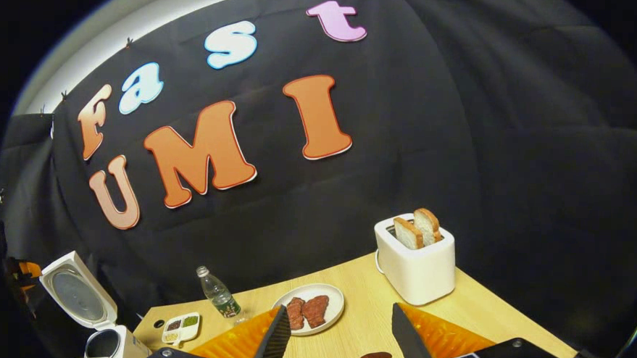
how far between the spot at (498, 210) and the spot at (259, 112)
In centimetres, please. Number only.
92.4
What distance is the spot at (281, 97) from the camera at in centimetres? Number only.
69.8
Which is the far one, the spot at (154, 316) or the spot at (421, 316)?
spot at (154, 316)
